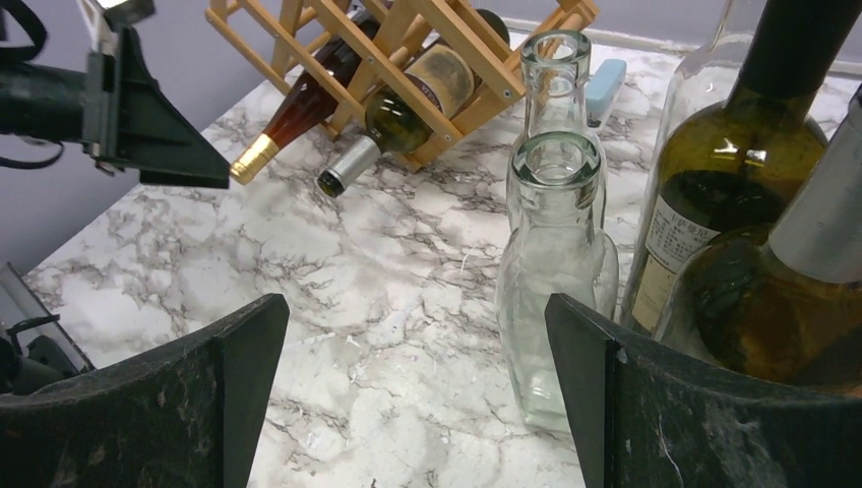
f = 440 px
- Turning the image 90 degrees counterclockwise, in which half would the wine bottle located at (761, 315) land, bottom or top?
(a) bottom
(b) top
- (b) top
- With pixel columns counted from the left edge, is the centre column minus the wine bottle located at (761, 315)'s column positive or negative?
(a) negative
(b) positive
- (a) negative
